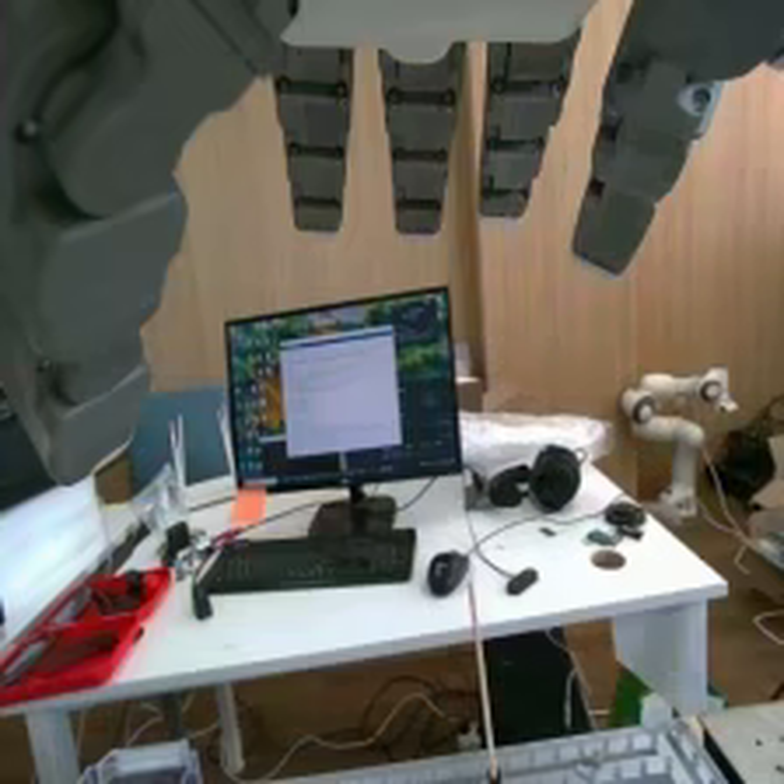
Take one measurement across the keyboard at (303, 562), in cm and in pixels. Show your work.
Real size ≈ 42.2 cm
Edge pixels: (210, 569), (409, 555)
Size in the image = √((409 - 210)² + (569 - 555)²) = 199 px
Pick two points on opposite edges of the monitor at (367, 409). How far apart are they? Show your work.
Real size ≈ 53.6 cm
Edge pixels: (231, 422), (457, 401)
Size in the image = √((457 - 231)² + (422 - 401)²) = 227 px
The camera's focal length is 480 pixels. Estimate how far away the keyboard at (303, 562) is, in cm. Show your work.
Depth = focal length × real size / size in the image = 480 × 42.2 / 199 = 101.8 cm
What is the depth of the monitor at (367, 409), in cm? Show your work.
Depth = focal length × real size / size in the image = 480 × 53.6 / 227 = 113.3 cm
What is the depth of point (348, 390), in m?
1.105
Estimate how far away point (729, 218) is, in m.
2.700
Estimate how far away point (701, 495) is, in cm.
277.0
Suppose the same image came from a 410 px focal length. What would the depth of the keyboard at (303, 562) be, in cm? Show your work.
Depth = focal length × real size / size in the image = 410 × 42.2 / 199 = 86.9 cm
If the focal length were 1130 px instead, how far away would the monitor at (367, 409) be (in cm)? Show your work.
Depth = focal length × real size / size in the image = 1130 × 53.6 / 227 = 266.8 cm
